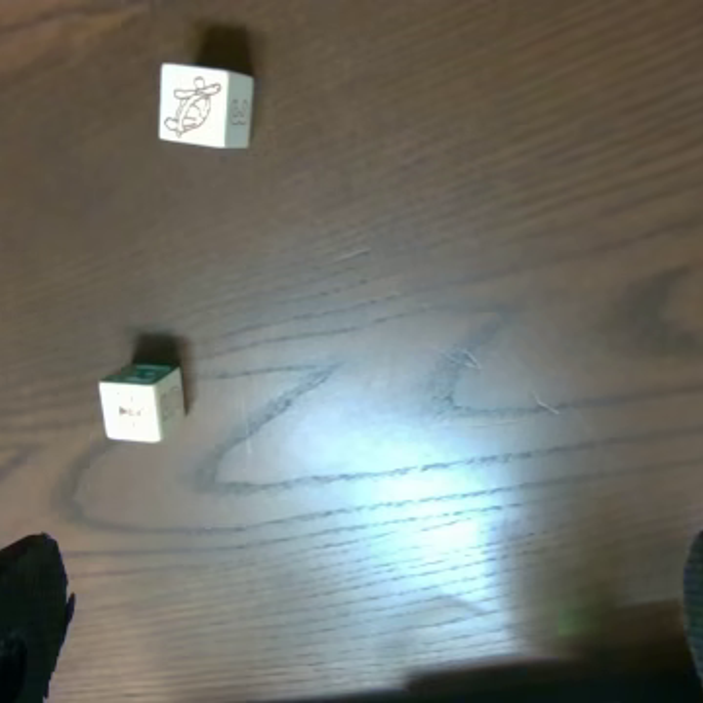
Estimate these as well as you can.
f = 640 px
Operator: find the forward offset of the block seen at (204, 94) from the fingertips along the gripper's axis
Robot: 8.0 inches
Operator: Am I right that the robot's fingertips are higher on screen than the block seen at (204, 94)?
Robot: no
